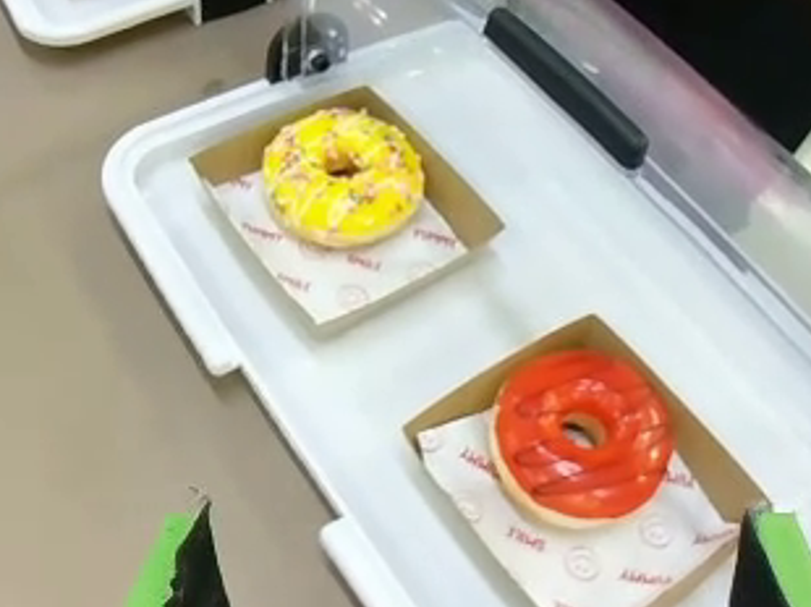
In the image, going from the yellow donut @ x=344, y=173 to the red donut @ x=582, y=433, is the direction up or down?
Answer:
down
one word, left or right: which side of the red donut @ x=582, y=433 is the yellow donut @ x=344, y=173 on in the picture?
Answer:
left
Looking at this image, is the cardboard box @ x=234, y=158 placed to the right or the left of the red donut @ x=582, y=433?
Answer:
left
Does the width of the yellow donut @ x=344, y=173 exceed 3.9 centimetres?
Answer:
yes
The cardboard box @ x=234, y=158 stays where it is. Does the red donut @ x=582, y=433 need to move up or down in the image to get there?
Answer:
up
